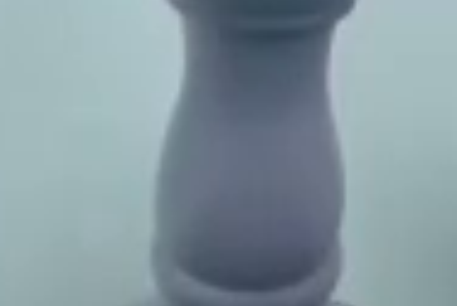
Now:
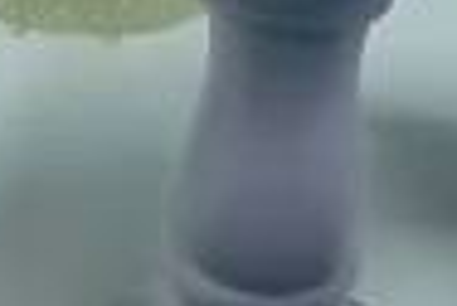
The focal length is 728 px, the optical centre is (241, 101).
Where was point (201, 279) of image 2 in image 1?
[185, 278]
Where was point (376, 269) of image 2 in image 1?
[365, 270]
